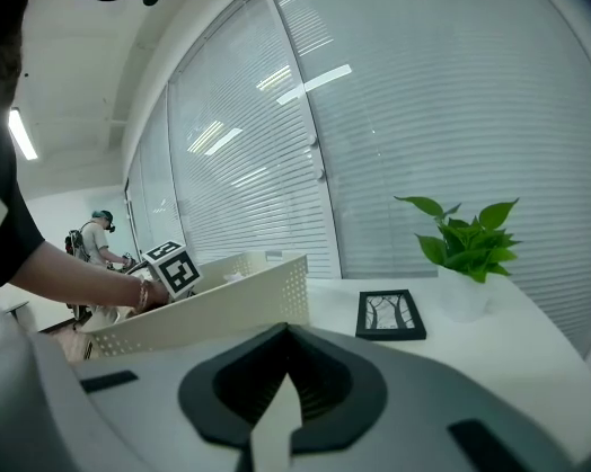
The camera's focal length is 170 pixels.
Depth ordering question: the spot at pixel (243, 322) in front of the spot at pixel (200, 145) relative to the camera? Format: JSON
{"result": true}
Would you say the spot at pixel (272, 237) or the spot at pixel (412, 106) is farther from the camera? Format: JSON
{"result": "spot at pixel (272, 237)"}
Is it the spot at pixel (232, 131) or the spot at pixel (384, 189) that's closer to the camera? Format: JSON
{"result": "spot at pixel (384, 189)"}
Please tell me the depth of the spot at pixel (345, 118) as seen from the camera. (Unit: mm) Format: JSON
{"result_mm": 430}
The spot at pixel (345, 118) from the spot at pixel (272, 237), distance in mm? Format: JSON
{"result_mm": 475}
